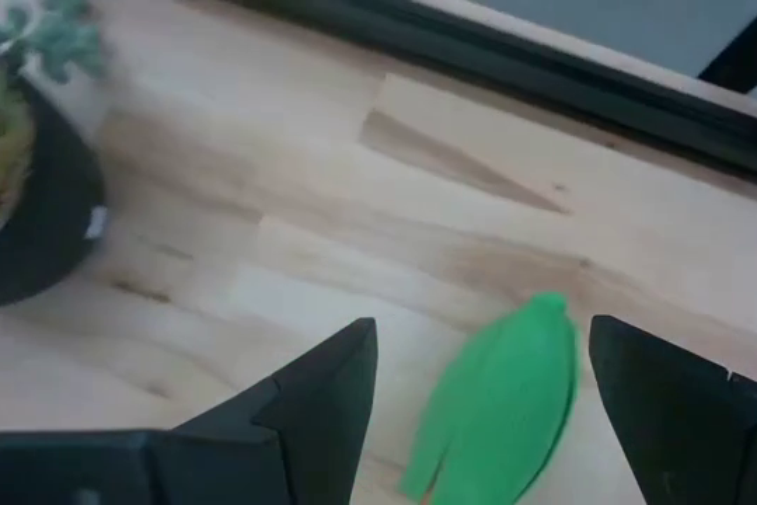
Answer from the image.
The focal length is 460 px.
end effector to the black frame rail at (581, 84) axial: 126 millimetres
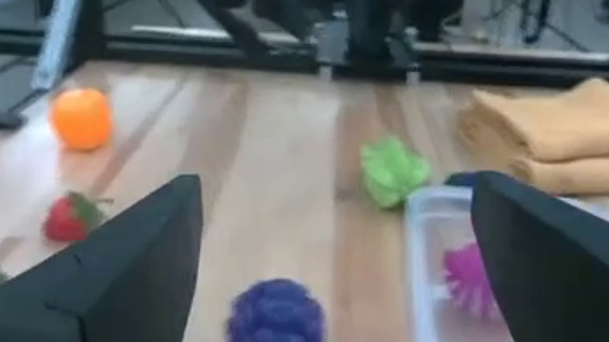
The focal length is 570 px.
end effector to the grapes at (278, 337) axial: 110 millimetres
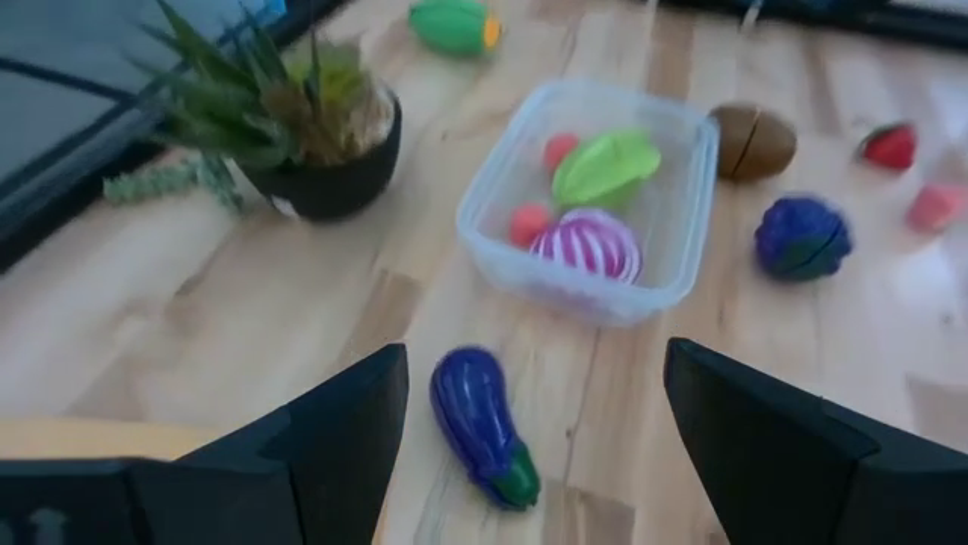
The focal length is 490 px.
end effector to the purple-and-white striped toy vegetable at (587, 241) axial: 149 millimetres
